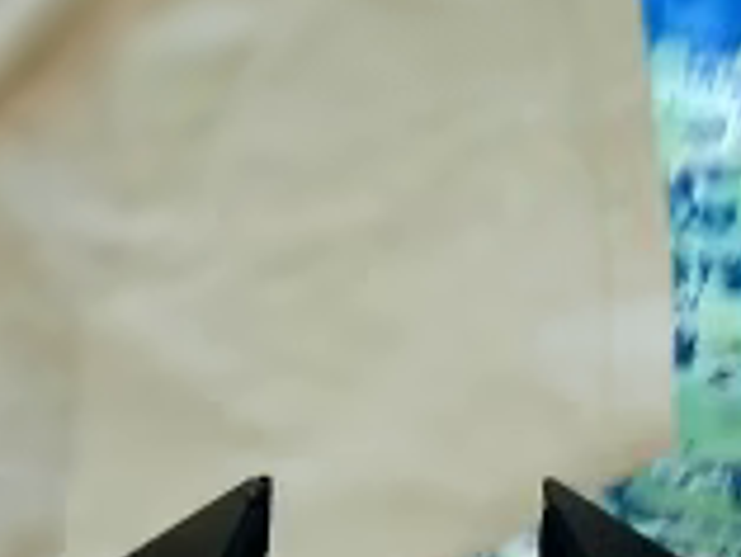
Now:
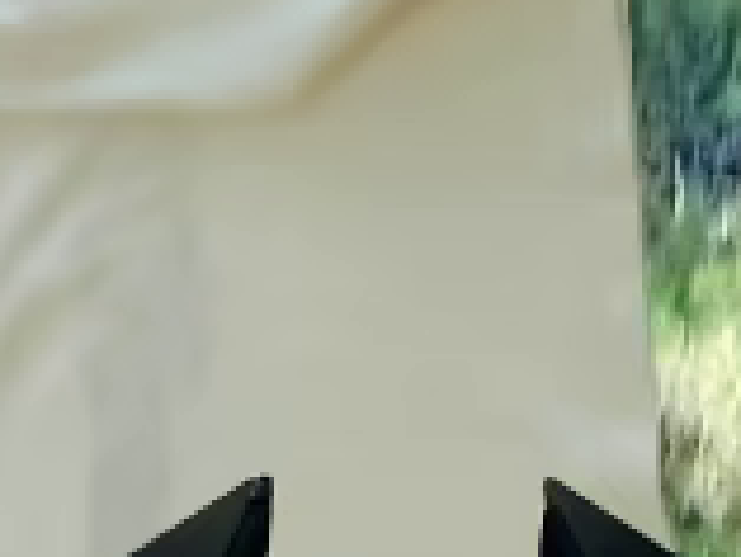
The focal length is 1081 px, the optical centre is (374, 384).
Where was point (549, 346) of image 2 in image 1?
[532, 302]
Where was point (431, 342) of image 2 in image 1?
[404, 275]
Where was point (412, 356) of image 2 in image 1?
[382, 287]
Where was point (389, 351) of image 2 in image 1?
[356, 278]
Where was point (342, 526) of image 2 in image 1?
[290, 451]
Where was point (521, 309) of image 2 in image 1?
[506, 256]
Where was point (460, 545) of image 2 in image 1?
[414, 486]
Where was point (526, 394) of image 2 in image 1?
[501, 346]
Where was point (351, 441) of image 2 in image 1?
[307, 366]
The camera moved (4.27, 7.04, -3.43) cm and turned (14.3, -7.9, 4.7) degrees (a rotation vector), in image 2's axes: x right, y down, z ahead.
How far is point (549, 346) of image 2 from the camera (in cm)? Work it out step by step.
Same point in image 1: (532, 302)
Lens distortion: small
Without the rotation = (532, 302) rotated by (-14.3, 7.9, -4.7) degrees = (695, 556)
Parallax in y = 556 - 346 = 210 px
Pixels from centre = 556 - 384 = 172 px
Depth = (focal length · move down - pixels from centre · move ahead) / parallax = (1081 · 7.04 - 172 · (-3.43)) / 210 = (7610.24 - (-589.96)) / 210 = 8200.2 / 210 = 39.0 cm
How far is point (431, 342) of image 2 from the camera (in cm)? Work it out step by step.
Same point in image 1: (404, 275)
Lens distortion: small
Without the rotation = (404, 275) rotated by (-14.3, 7.9, -4.7) degrees = (558, 538)
Parallax in y = 538 - 342 = 196 px
Pixels from centre = 538 - 384 = 154 px
Depth = (focal length · move down - pixels from centre · move ahead) / parallax = (1081 · 7.04 - 154 · (-3.43)) / 196 = (7610.24 - (-528.22)) / 196 = 8138.46 / 196 = 41.5 cm
